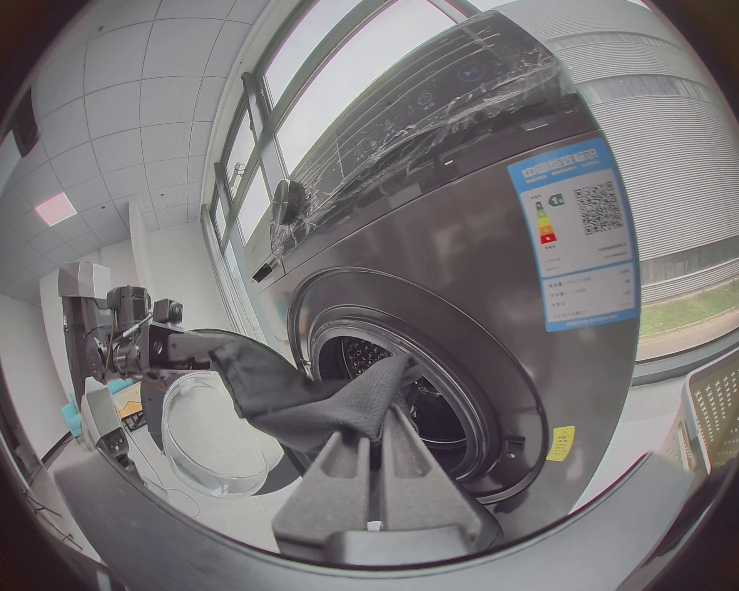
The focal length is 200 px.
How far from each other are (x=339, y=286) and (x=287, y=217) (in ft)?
0.356

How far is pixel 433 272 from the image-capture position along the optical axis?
0.151m

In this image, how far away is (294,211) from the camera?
22.7 cm

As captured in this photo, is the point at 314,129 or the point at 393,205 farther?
the point at 314,129

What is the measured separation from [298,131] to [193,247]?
3.242 m

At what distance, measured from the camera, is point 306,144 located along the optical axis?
111.4 centimetres

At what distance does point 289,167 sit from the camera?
1.291 meters

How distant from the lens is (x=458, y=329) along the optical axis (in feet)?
0.517

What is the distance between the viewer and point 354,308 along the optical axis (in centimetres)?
24.2

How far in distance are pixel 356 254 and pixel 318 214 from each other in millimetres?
62

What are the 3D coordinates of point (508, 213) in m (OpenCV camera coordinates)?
(0.085, -0.051, 0.103)

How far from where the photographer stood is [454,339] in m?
0.165

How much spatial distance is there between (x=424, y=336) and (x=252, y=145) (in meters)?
2.287

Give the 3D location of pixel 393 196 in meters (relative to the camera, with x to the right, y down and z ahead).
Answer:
(0.019, -0.077, 0.146)

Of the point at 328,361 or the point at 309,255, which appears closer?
the point at 309,255

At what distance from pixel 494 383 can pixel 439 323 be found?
0.246 feet

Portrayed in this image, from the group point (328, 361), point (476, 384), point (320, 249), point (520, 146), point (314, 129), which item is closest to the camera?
point (520, 146)

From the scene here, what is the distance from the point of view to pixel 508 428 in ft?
0.496

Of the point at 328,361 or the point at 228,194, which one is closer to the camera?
the point at 328,361

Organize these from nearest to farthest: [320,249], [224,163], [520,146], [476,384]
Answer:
[520,146]
[476,384]
[320,249]
[224,163]

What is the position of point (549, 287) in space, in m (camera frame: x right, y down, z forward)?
(0.113, -0.005, 0.100)

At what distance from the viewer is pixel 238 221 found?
231.5cm

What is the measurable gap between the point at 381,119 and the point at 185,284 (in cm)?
409.0
